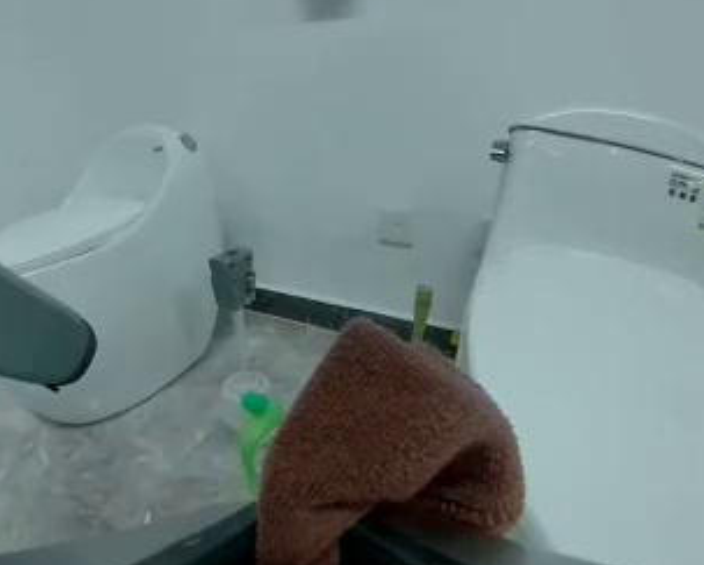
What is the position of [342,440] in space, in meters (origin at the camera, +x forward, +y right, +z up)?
(0.075, -0.002, -0.036)

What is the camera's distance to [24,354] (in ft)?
0.246

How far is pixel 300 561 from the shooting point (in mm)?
69

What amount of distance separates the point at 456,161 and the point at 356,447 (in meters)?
0.859

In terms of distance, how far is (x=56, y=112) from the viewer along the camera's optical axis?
110.8cm

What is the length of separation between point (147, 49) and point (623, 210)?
4.536 feet

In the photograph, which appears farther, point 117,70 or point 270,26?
point 117,70

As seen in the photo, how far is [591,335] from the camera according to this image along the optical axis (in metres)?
0.257

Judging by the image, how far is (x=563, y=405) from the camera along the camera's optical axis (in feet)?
0.622

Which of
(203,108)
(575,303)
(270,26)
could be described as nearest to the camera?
(575,303)

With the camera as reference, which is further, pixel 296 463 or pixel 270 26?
pixel 270 26

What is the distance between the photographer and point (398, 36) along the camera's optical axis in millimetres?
770

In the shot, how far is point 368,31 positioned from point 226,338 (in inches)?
36.64

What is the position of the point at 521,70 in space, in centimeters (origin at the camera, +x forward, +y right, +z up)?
(70.9, 38.1, 47.2)

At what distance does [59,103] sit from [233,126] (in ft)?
2.860

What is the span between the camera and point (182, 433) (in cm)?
67.1

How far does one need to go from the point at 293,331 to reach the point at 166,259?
50.2 cm

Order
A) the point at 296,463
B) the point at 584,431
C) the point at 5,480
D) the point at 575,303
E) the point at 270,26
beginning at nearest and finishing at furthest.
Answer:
the point at 296,463
the point at 584,431
the point at 575,303
the point at 5,480
the point at 270,26

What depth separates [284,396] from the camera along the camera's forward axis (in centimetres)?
81.9

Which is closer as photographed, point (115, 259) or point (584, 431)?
point (584, 431)

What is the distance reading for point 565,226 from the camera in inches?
19.38

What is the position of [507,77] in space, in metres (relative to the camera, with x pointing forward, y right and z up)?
(0.725, 0.352, 0.460)

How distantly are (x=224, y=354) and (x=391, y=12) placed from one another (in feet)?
3.255
